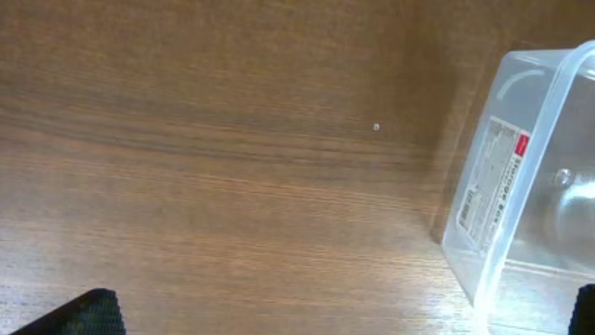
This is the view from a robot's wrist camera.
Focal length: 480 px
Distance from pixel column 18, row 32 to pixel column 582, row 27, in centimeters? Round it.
38 cm.

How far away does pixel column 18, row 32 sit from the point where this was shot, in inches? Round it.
12 in.

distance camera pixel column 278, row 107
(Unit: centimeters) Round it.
33 cm.

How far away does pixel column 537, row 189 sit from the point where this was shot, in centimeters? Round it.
36 cm.

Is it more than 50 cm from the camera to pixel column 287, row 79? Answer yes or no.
No.

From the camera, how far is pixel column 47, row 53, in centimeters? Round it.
31 cm.

